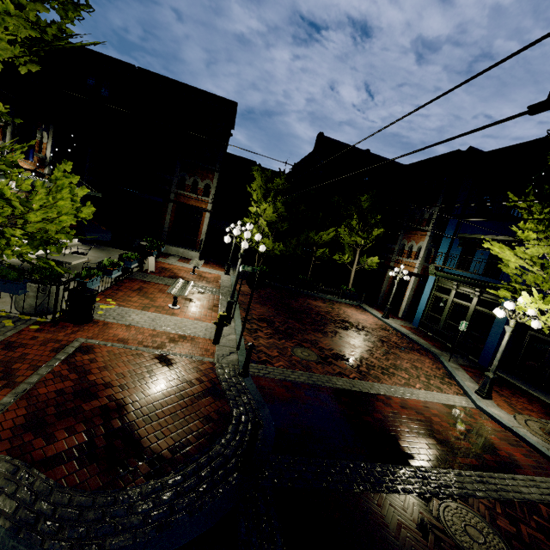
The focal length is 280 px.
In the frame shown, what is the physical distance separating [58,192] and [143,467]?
427cm

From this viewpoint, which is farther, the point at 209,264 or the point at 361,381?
the point at 209,264

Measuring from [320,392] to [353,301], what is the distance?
14671 mm

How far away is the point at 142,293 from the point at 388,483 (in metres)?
9.84

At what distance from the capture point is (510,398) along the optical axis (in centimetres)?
1024

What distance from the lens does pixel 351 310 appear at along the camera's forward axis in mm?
18562

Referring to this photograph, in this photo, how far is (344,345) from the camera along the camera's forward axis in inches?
449

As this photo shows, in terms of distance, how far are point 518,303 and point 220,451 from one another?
10.1m

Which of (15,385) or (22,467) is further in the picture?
(15,385)

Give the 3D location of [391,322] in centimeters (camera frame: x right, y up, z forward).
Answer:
(741, -304, 1750)

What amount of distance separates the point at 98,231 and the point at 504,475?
43.1 ft

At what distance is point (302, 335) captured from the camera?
11.3m

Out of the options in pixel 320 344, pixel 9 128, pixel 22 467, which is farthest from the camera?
pixel 9 128

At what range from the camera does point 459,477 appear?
555 cm

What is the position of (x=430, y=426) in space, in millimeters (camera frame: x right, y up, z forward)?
(4008, -3919, 7105)

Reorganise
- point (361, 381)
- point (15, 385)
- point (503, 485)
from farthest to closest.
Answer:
point (361, 381), point (503, 485), point (15, 385)

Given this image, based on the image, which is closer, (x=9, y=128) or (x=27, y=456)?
(x=27, y=456)

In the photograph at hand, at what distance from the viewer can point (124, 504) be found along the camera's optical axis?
3.45m

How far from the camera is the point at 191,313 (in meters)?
10.2

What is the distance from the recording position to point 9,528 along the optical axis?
2.91m

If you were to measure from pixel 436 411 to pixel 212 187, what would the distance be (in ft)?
68.2

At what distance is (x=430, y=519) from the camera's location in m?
4.44

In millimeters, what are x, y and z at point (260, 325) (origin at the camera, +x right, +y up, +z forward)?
(-577, -2047, 11195)
